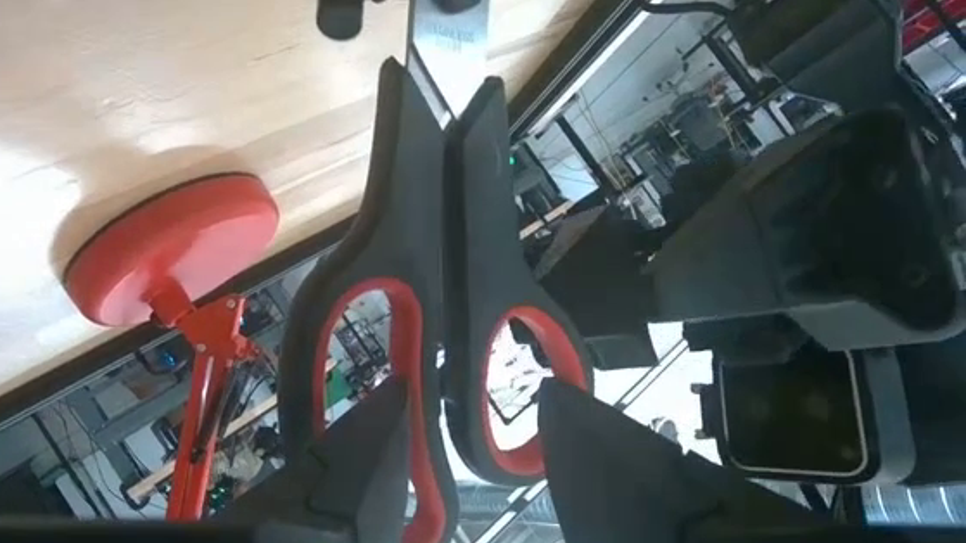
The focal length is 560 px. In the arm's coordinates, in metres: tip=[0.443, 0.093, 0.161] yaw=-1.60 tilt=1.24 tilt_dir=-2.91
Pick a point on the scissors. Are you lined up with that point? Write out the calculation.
Scissors: at (422, 294)
Where the gripper would land if lowered vertically: (465, 403)
Error right in the image ≈ 0.007 m (measured parallel to the ground, though from here the point appears left of the landing spot)
Error up in the image ≈ -0.002 m
Image right, in the arm's axes = (cos(yaw), sin(yaw)) = (cos(-1.60), sin(-1.60)) = (-0.029, -1.000)
Image up, in the arm's axes = (-sin(yaw), cos(yaw)) = (1.000, -0.029)
Move = error right * image right + error up * image up = 0.007 * (-0.029, -1.000) + (-0.002) * (1.000, -0.029) = (-0.002, -0.007) m
Goal = tip + move = (0.443, 0.093) + (-0.002, -0.007) = (0.441, 0.086) m
Distance to move = sqrt((-0.002)^2 + (-0.007)^2) = 0.007 m
Lined up (within 0.02 m)? 0.007 < 0.02, so yes
